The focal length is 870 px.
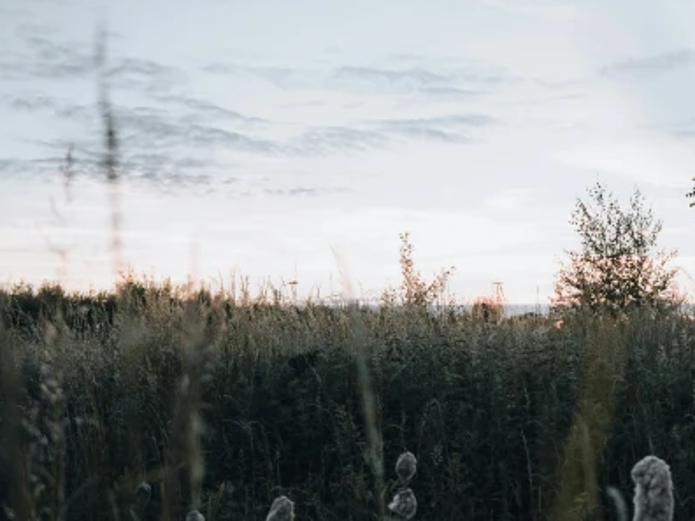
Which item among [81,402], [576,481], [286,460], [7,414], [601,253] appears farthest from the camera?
[601,253]

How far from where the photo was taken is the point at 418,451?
5278 mm

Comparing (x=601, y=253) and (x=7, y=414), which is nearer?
(x=7, y=414)

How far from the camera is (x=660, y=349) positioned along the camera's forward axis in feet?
20.2

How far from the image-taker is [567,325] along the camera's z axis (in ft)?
28.0

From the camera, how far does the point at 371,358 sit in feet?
22.1

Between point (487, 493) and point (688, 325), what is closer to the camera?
point (487, 493)

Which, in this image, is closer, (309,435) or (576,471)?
(576,471)

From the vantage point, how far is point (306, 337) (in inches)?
338

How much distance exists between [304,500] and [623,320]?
470cm

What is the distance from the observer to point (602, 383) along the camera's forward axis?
563cm

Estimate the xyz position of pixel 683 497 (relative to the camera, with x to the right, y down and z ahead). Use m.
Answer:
(1.76, 1.25, 4.33)

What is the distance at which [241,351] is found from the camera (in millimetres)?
8008

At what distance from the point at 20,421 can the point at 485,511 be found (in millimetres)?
3611

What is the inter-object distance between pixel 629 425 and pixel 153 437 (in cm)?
331

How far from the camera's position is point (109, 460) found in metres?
6.00

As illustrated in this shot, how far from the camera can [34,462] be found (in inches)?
65.5

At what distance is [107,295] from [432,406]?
1947cm

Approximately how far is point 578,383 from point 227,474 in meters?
2.36

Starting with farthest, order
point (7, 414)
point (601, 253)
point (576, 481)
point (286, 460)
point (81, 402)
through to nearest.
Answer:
point (601, 253)
point (81, 402)
point (286, 460)
point (576, 481)
point (7, 414)

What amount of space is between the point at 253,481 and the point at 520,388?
194cm

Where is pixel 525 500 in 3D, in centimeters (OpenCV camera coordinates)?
(98, 134, 469)

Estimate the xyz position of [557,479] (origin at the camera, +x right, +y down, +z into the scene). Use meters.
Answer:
(1.12, 1.18, 4.53)
